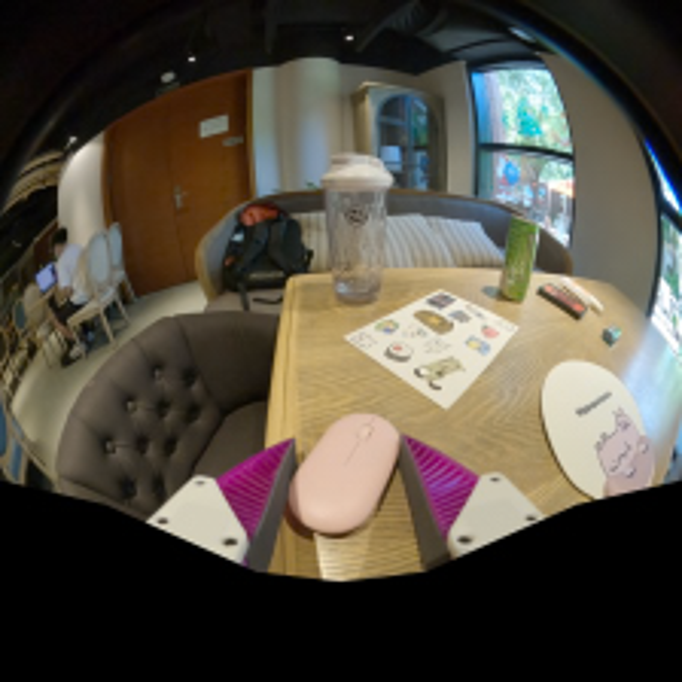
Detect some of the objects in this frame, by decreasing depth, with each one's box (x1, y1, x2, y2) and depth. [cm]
- striped cushion: [292, 210, 332, 274], 124.1 cm
- striped cushion: [426, 216, 505, 268], 113.4 cm
- striped cushion: [384, 213, 454, 268], 110.4 cm
- black backpack: [222, 204, 314, 311], 104.5 cm
- brown tufted armchair: [58, 311, 277, 521], 48.2 cm
- green can: [499, 216, 539, 301], 33.6 cm
- white sticker sheet: [344, 289, 518, 408], 31.0 cm
- clear plastic tumbler: [323, 152, 393, 304], 28.5 cm

